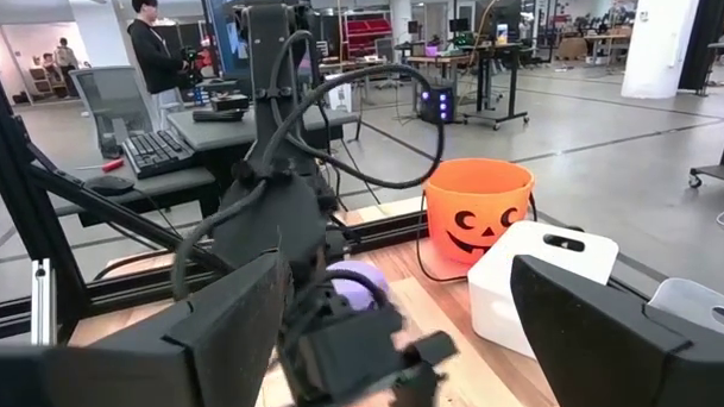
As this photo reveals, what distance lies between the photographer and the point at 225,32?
4.070 ft

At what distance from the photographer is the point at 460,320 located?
518mm

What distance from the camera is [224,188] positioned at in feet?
3.302

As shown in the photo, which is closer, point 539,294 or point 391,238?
point 539,294

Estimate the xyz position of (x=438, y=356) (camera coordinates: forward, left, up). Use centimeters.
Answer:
(27.2, -5.4, -10.7)

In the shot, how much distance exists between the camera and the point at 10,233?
9.281 ft

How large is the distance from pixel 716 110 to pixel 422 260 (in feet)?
19.192

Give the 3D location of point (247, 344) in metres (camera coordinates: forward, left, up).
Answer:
(0.081, 0.024, -0.029)

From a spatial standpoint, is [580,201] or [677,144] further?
[677,144]

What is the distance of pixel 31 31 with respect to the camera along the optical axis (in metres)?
4.556

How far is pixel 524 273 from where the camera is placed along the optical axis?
99 mm

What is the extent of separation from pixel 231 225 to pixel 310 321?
0.264ft

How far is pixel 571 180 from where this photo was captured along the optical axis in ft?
10.064

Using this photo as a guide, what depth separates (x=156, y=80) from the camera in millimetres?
3449

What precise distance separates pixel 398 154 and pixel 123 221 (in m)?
3.610

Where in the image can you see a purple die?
(352, 287)

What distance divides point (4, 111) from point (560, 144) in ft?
13.969

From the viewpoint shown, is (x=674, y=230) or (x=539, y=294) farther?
(x=674, y=230)
